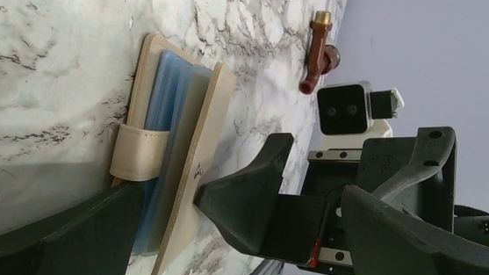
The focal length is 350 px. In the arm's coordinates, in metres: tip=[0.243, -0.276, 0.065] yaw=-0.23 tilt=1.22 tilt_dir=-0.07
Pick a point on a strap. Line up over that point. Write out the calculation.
Strap: pixel (140, 150)
Spot straight below the gripper: (158, 171)
Error right in the image ≈ -0.006 m
Error up in the image ≈ 0.017 m
Image right, in the arm's axes = (cos(yaw), sin(yaw)) = (cos(-0.23), sin(-0.23)) = (0.974, -0.228)
Image up, in the arm's axes = (-sin(yaw), cos(yaw)) = (0.228, 0.974)
Move = error right × image right + error up × image up = -0.006 × (0.974, -0.228) + 0.017 × (0.228, 0.974) = (-0.002, 0.018) m
New position = tip + move = (0.243, -0.276) + (-0.002, 0.018) = (0.241, -0.258) m
Distance to move = √((-0.002)² + 0.018²) = 0.018 m
Lined up already (within 0.02 m)? 0.018 < 0.02, so yes
